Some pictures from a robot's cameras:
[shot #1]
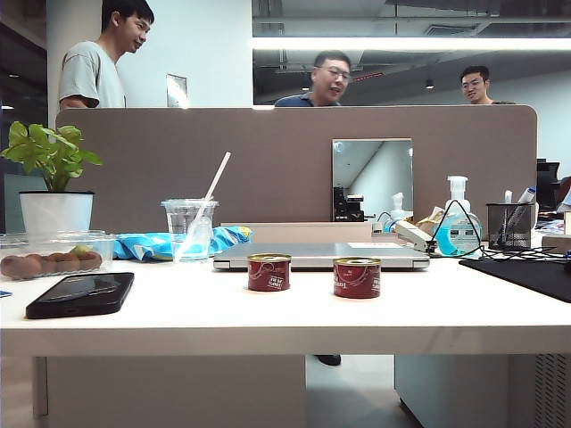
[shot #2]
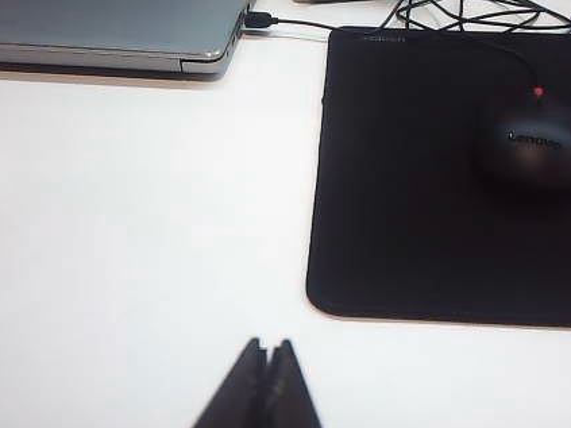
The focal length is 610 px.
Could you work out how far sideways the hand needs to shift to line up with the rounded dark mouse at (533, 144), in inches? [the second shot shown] Right: 4.4 in
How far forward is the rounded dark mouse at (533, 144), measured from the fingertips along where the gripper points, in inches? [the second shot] 8.2 in
